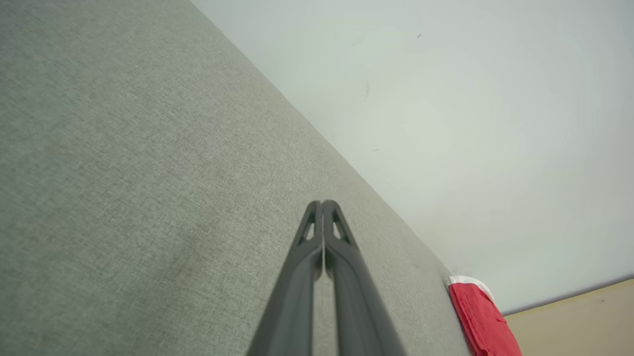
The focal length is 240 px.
Operator: Tell me how far it is between the surface at (158,245) and the surface at (124,237).
Robot: 1.7 centimetres
Operator: Estimate how far from the lens the surface at (215,227) is.
Robot: 15.7 centimetres
Operator: What is the distance between the camera and the surface at (374,158)?
Robot: 68.4 centimetres
Operator: Work out how far the surface at (480,149) is from the camera's viewpoint.
Robot: 62.6 centimetres
Operator: Now determine: the surface at (71,159) or the surface at (210,65), which is farther from the camera?
Robot: The surface at (210,65)
Operator: Let me know the depth of the surface at (158,245).
Robot: 12.9 centimetres
Operator: distance camera the surface at (124,237)
Robot: 11.9 centimetres
